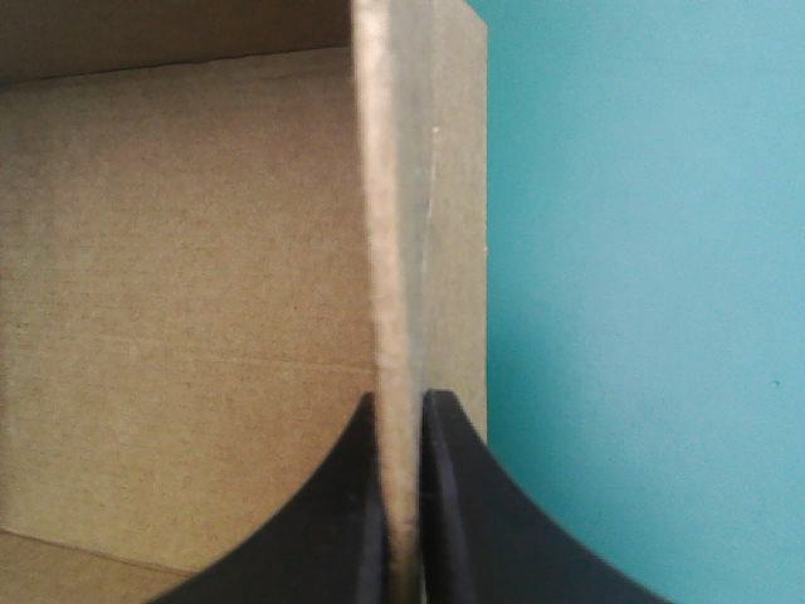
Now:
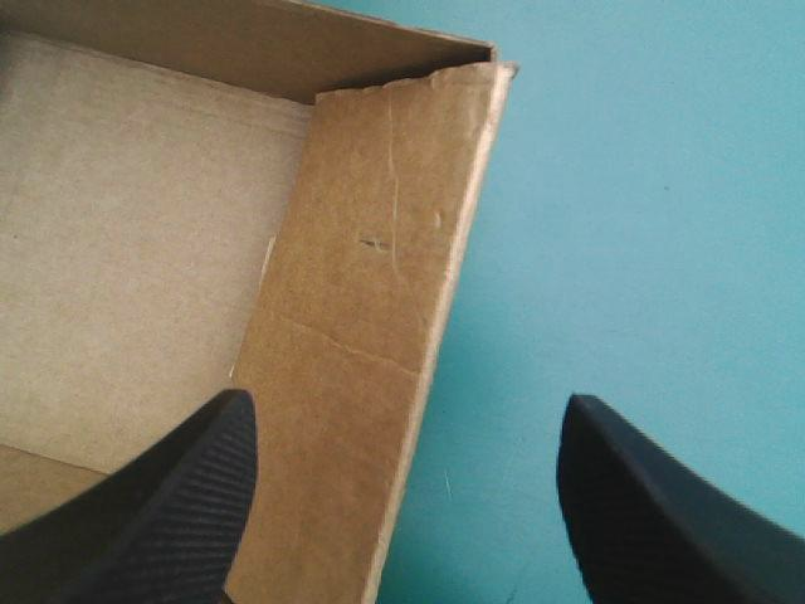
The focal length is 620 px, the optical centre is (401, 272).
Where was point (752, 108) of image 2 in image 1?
out of view
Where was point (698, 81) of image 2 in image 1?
out of view
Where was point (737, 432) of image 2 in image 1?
out of view
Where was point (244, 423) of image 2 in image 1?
on the gripper
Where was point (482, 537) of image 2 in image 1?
out of view
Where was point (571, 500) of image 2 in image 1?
on the gripper
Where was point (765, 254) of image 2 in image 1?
out of view
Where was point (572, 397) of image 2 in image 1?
on the gripper
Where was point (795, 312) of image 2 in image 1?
out of view
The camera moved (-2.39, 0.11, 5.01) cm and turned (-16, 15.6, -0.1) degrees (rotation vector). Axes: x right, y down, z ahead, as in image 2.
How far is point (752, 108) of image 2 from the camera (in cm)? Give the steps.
Same point in image 1: out of view, so can't triangulate
Estimated depth ≈ 27.1 cm
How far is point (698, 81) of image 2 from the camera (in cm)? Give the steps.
Same point in image 1: out of view, so can't triangulate
Estimated depth ≈ 27.3 cm
